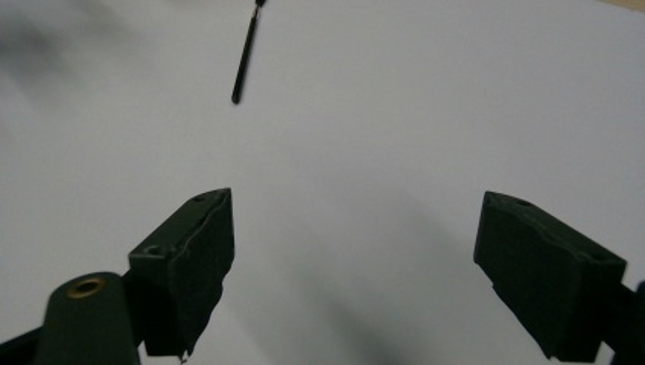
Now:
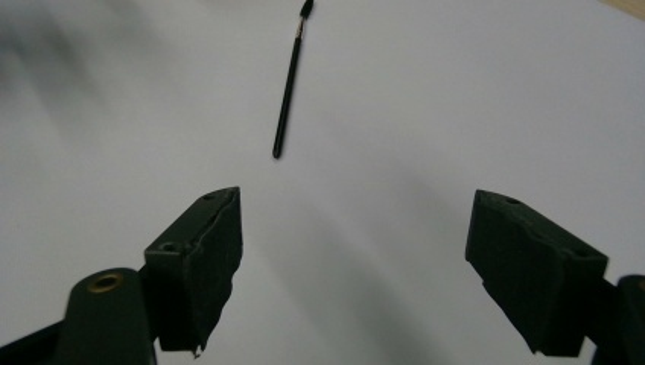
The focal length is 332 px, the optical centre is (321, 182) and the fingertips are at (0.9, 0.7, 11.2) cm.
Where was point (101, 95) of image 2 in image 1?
[76, 74]
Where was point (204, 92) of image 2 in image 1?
[170, 64]
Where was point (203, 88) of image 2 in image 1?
[169, 62]
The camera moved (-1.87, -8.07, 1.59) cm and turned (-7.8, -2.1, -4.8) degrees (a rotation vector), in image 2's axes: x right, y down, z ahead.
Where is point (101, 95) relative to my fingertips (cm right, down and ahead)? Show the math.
Same point in image 1: (76, 74)
Lens distortion: small
Without the rotation = (76, 74) rotated by (7.8, 2.1, 4.8) degrees = (93, 4)
Disparity in y = 4 - 95 = -91 px
Pixels from centre = 4 - 182 = -178 px
Depth = (focal length * move down - pixels from centre * move ahead) / disparity = (332 * (-8.07) - (-178) * 1.59) / (-91) = (-2679.24 - (-283.02)) / (-91) = -2396.22 / (-91) = 26.3 cm
Right of the camera ≈ -17.7 cm
Down from the camera ≈ -7.0 cm
Offset = (right, down, depth) - fingertips = (-17.7, -7.0, 26.3) - (0.9, 0.7, 11.2) = (-18.6, -7.7, 15.1) cm
Between the fingers? no
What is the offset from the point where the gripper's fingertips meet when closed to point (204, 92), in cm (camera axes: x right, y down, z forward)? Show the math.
Same point in image 1: (170, 64)
Lens distortion: small
Without the rotation = (170, 64) rotated by (7.8, 2.1, 4.8) degrees = (188, 0)
Disparity in y = 0 - 92 = -92 px
Pixels from centre = 0 - 182 = -182 px
Depth = (focal length * move down - pixels from centre * move ahead) / disparity = (332 * (-8.07) - (-182) * 1.59) / (-92) = (-2679.24 - (-289.38)) / (-92) = -2389.86 / (-92) = 26.0 cm
Right of the camera = (x - centre x) * depth / focal length = (204 - 321) * 26.0 / 332 = -9.2 cm
Down from the camera = (y - centre y) * depth / focal length = (92 - 182) * 26.0 / 332 = -7.0 cm
Offset = (right, down, depth) - fingertips = (-9.2, -7.0, 26.0) - (0.9, 0.7, 11.2) = (-10.1, -7.7, 14.8) cm
Between the fingers? no
